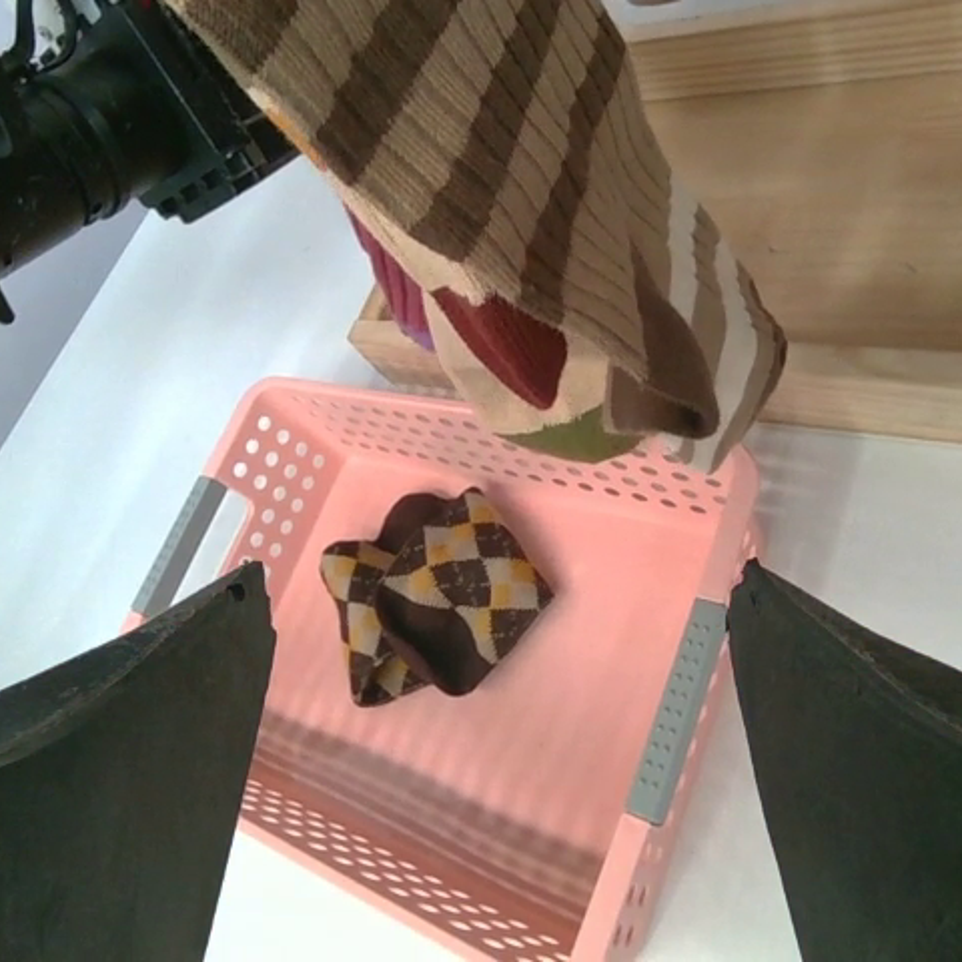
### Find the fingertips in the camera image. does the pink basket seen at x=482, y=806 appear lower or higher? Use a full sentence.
In the camera image, the pink basket seen at x=482, y=806 appears lower than the fingertips.

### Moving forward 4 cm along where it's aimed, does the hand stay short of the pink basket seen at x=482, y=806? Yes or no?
Yes.

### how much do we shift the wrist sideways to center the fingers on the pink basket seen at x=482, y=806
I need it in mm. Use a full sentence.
The lateral offset of the pink basket seen at x=482, y=806 from the gripper fingertips is 11 mm left.

